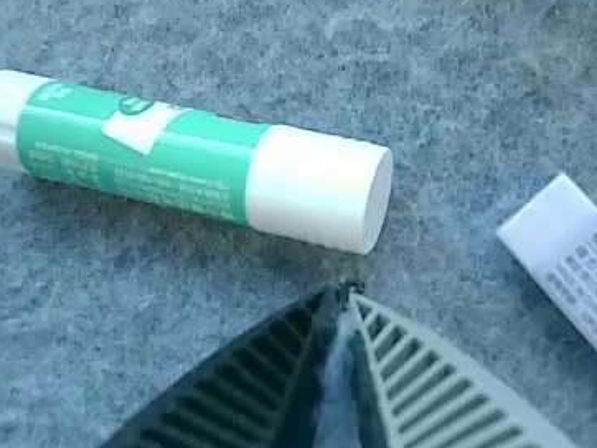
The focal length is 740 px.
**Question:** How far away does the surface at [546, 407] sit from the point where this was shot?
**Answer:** 0.138 meters

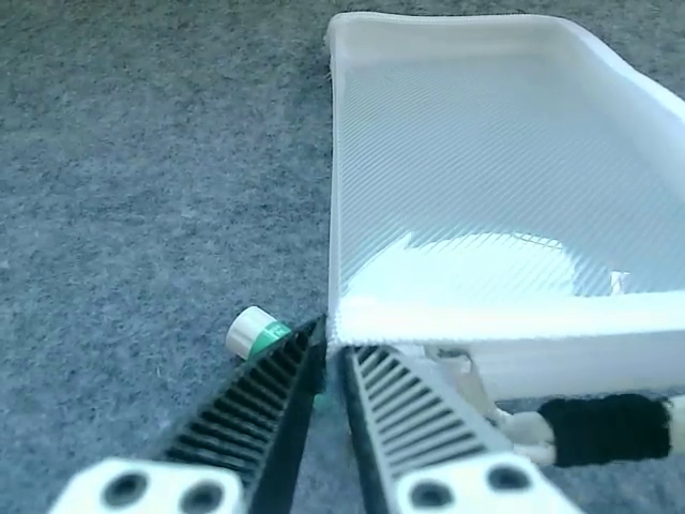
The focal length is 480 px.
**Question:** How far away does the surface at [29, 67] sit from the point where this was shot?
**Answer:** 0.302 meters

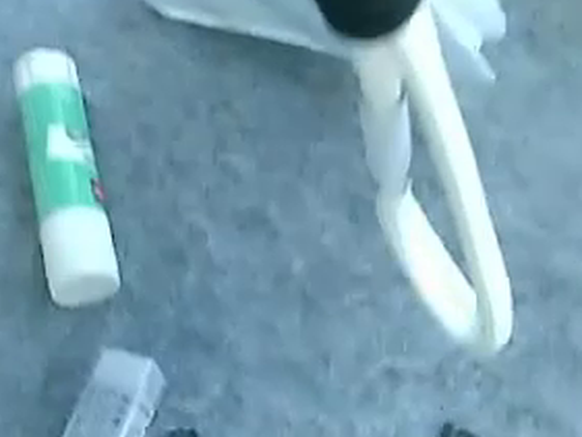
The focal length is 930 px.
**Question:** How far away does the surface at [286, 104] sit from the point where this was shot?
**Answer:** 0.304 meters

